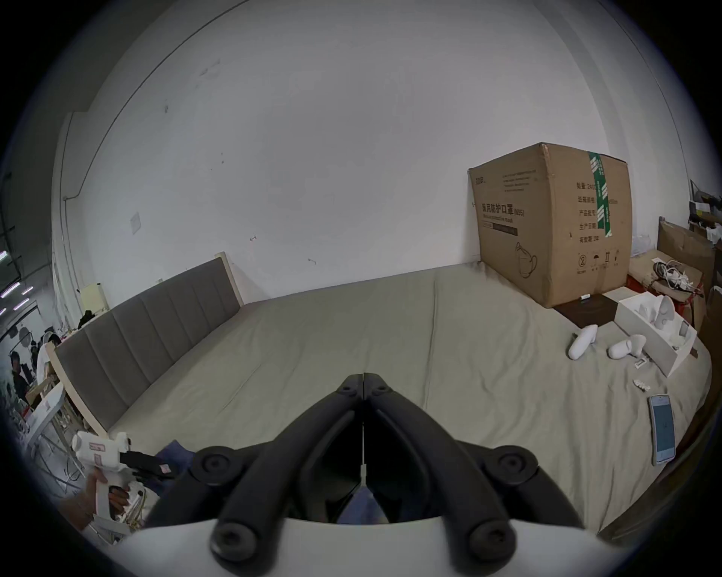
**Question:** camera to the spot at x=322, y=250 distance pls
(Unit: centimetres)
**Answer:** 113.9 centimetres, roughly.

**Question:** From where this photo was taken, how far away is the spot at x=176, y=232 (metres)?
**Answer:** 1.182 metres.

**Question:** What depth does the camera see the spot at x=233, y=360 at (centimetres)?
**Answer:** Looks like 64.8 centimetres.

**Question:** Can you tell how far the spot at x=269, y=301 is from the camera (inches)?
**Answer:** Somewhere near 47.2 inches.

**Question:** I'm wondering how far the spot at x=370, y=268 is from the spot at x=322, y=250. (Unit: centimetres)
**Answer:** Looks like 28.0 centimetres.

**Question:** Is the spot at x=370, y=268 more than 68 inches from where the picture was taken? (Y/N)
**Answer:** N

